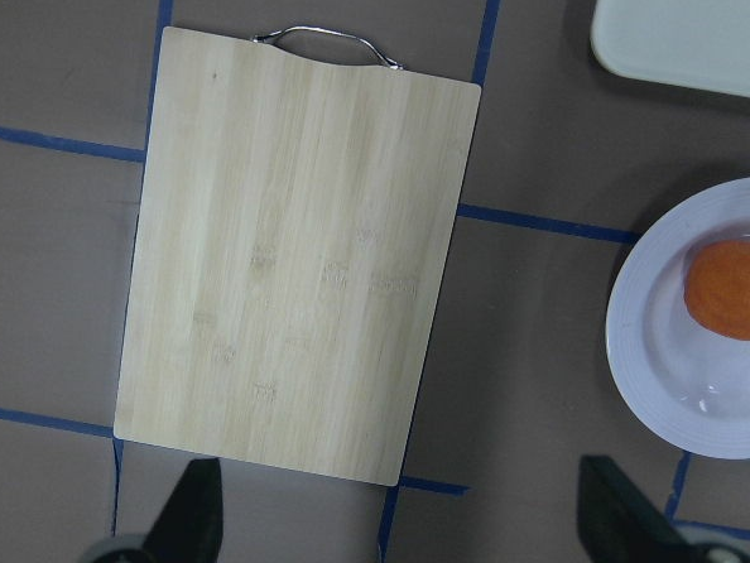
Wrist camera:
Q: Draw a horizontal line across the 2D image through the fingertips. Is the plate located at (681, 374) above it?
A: Yes.
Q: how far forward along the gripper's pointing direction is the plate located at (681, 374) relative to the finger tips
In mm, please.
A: Roughly 310 mm.
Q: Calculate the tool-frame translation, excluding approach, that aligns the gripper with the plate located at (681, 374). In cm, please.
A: Go 25.4 cm to the right and 6.8 cm down.
